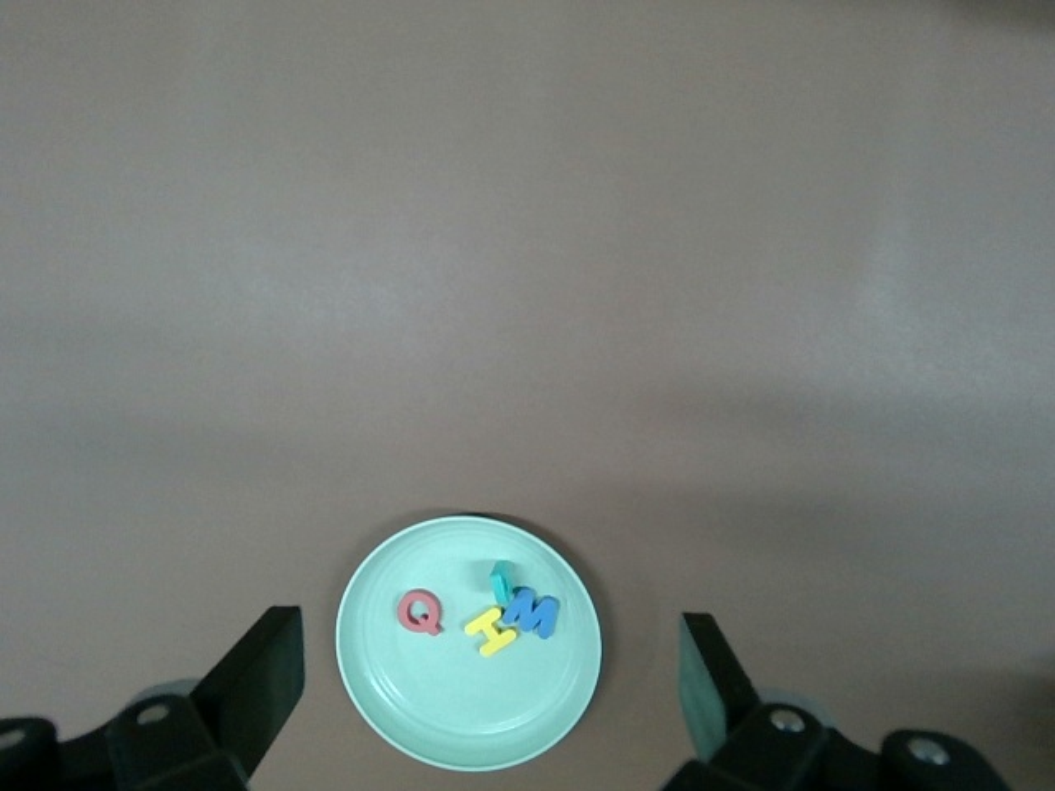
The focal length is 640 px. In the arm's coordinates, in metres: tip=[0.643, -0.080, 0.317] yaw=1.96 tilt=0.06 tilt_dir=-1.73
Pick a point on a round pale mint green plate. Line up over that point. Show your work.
Round pale mint green plate: pixel (464, 709)
Where the gripper would land: (542, 460)
Error right in the image ≈ -0.065 m
Error up in the image ≈ -0.198 m
Image right, in the arm's axes = (cos(yaw), sin(yaw)) = (cos(1.96), sin(1.96)) = (-0.379, 0.925)
Image up, in the arm's axes = (-sin(yaw), cos(yaw)) = (-0.925, -0.379)
Move = error right * image right + error up * image up = -0.065 * (-0.379, 0.925) + (-0.198) * (-0.925, -0.379) = (0.208, 0.015) m
New position = tip + move = (0.643, -0.080) + (0.208, 0.015) = (0.851, -0.065) m
Length of the move = sqrt(0.208^2 + 0.015^2) = 0.209 m
Lined up before the move (within 0.02 m)? 0.209 >= 0.02, so no
